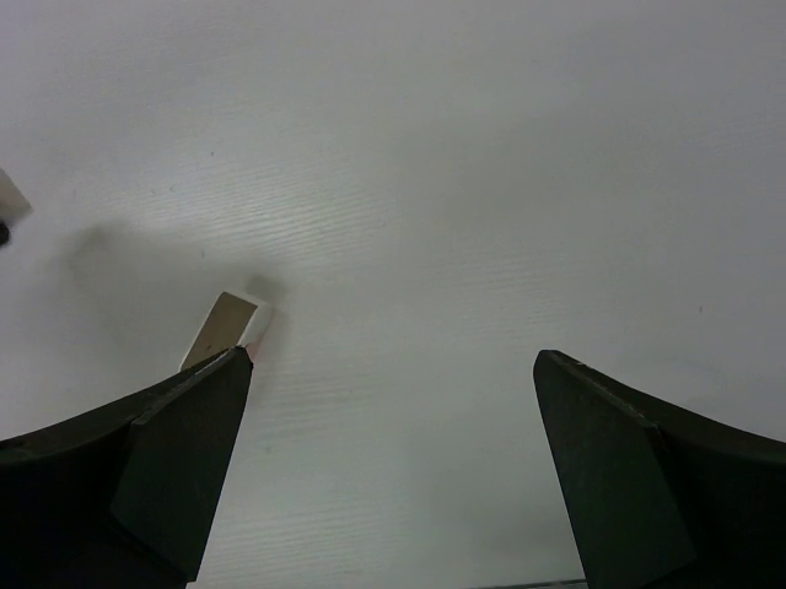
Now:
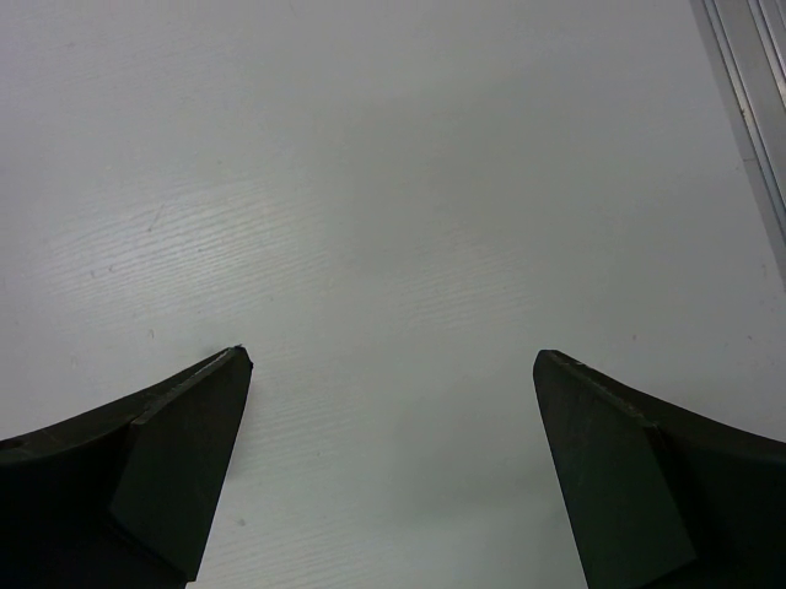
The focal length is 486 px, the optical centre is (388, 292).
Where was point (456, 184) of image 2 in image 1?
[524, 133]
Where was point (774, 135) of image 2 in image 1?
out of view
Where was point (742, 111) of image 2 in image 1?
out of view
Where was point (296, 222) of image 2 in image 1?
[355, 157]
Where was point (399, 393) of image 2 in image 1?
[440, 340]
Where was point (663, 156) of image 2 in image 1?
[758, 120]
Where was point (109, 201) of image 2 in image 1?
[178, 122]
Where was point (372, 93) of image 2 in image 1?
[447, 34]
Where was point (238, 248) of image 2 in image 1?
[295, 178]
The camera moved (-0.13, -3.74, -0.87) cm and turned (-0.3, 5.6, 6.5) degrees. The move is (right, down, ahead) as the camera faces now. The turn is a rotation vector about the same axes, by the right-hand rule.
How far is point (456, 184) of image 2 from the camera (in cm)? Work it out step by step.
Same point in image 1: (524, 133)
Lens distortion: small
With the camera's turn undone = (524, 133) rotated by (0.3, -5.6, -6.5) degrees = (456, 122)
Disparity in y = 122 − 184 = -62 px
Pixels from centre = 122 − 292 = -170 px
Depth = (focal length × move down − pixels from centre × move ahead) ÷ disparity = (486 × (-3.74) − (-170) × (-0.87)) ÷ (-62) = (-1817.64 − 147.9) ÷ (-62) = -1965.54 ÷ (-62) = 31.7 cm
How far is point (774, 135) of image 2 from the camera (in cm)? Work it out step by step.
Same point in image 1: out of view, so can't triangulate
Depth by eye ≈ 31.8 cm
